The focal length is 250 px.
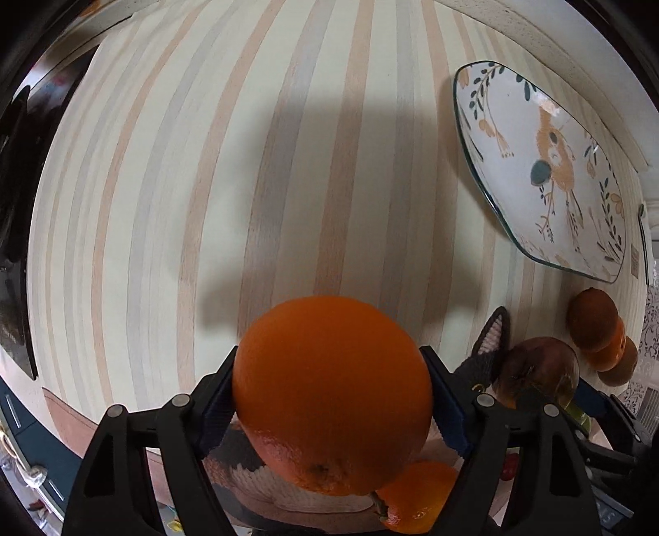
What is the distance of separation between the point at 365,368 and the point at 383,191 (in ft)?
0.31

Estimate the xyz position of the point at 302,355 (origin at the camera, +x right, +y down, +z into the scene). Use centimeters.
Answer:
(-0.8, 2.2, 7.3)

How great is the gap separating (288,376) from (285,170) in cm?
9.9

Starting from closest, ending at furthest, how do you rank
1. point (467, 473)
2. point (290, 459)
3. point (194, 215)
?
1. point (467, 473)
2. point (290, 459)
3. point (194, 215)

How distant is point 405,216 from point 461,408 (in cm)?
9.9

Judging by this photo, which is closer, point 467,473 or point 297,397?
point 467,473

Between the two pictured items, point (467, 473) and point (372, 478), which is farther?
point (372, 478)

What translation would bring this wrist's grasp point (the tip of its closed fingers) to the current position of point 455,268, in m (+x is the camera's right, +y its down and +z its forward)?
(0.073, -0.042, 0.003)

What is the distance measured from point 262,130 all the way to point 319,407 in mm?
133

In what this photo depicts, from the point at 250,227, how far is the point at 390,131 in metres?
0.10

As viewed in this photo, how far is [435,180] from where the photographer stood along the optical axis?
0.13 metres

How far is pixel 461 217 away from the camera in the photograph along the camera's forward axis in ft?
0.43

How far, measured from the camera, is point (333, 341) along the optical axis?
0.247 feet

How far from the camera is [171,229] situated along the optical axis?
0.12m

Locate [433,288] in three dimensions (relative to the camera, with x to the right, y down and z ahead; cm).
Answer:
(5.8, 0.4, 13.3)

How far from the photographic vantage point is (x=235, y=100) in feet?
0.37

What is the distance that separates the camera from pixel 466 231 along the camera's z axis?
133 mm

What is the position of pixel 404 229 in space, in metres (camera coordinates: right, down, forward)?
(0.039, -0.027, 0.129)

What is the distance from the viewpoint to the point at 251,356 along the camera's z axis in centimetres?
7.9

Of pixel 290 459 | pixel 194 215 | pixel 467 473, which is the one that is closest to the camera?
pixel 467 473

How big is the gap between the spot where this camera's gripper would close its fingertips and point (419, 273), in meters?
0.06

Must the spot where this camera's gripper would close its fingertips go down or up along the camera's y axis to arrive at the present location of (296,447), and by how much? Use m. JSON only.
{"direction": "down", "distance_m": 0.017}

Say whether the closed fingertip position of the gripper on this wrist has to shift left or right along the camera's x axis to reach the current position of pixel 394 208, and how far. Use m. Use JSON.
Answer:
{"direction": "right", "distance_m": 0.034}

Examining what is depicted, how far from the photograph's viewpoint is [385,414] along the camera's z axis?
68 millimetres

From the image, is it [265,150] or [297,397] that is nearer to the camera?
[297,397]

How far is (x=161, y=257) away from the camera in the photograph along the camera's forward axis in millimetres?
116

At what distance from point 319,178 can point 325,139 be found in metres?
0.02
